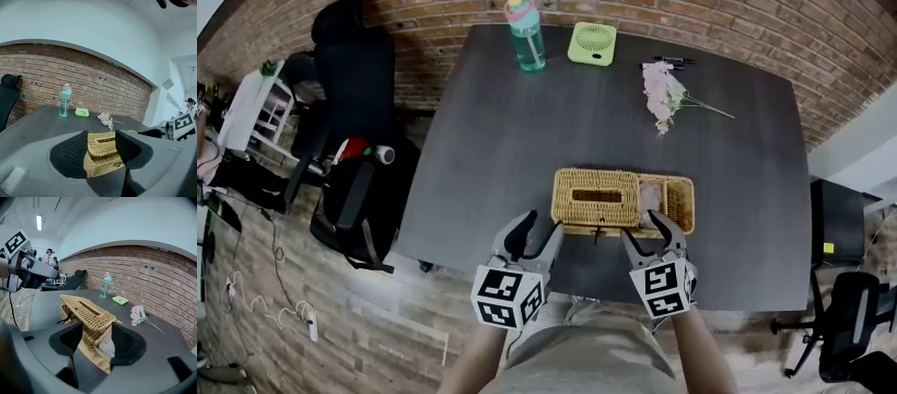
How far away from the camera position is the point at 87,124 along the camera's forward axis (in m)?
0.497

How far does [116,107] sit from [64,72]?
2.659ft

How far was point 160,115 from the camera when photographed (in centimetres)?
102.0

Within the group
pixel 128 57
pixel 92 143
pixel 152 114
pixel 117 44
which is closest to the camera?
pixel 92 143

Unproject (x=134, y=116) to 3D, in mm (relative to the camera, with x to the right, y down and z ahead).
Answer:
(649, 337, 1041)

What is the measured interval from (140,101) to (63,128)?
4.000 feet

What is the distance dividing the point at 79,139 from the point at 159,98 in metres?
1.453

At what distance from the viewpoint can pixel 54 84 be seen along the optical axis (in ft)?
2.119

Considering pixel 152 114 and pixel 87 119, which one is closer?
pixel 87 119

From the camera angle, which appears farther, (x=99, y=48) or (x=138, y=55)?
(x=138, y=55)

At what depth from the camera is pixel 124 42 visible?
25.08 inches

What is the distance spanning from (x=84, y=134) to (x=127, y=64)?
861 mm

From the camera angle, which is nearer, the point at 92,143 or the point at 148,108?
the point at 92,143

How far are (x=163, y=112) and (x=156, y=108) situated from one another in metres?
0.502

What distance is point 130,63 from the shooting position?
27.76 inches

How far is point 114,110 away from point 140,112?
1.958 feet

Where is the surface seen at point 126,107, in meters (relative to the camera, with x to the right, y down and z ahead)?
(0.445, 0.143, 0.955)

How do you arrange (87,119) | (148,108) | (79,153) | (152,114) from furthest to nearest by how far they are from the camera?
(148,108)
(152,114)
(87,119)
(79,153)

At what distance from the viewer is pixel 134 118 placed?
3.457 feet

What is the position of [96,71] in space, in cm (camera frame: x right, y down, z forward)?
(-2.9, -33.2, 74.8)

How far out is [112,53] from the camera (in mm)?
625

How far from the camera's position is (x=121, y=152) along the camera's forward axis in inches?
3.22

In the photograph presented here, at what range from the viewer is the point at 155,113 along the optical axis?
0.947 m
